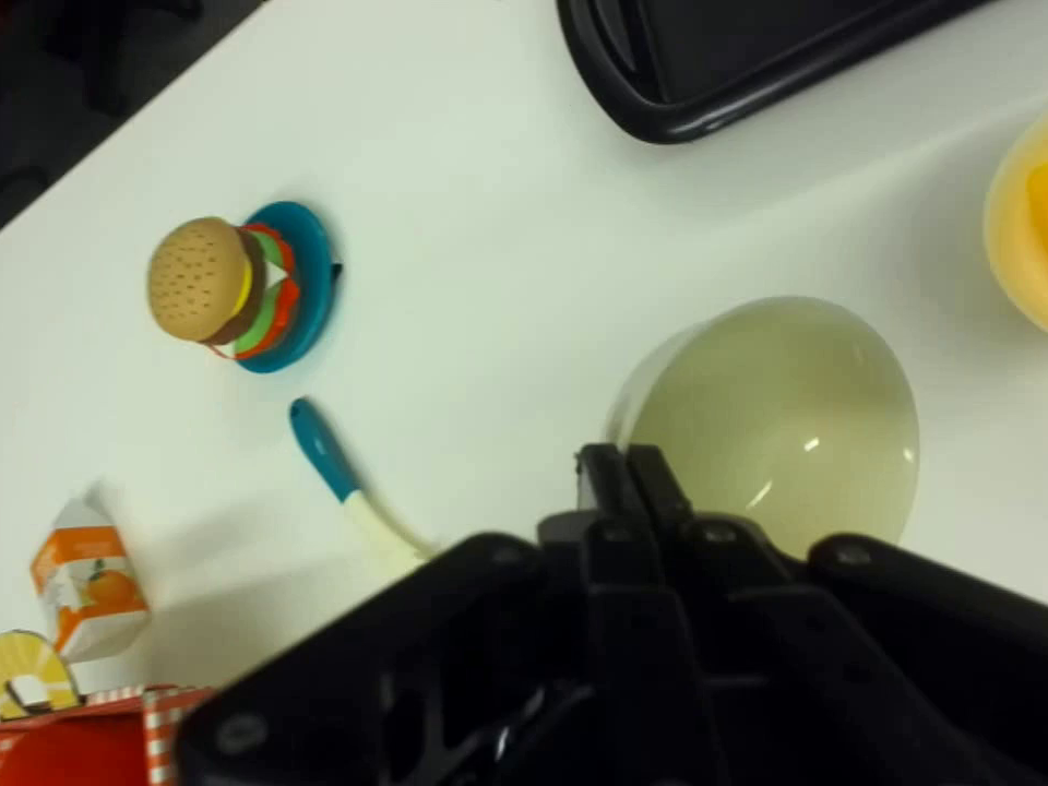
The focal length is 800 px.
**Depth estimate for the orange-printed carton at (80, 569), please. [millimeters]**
Approximately 489 millimeters

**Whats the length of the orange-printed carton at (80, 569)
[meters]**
Approximately 0.093 meters

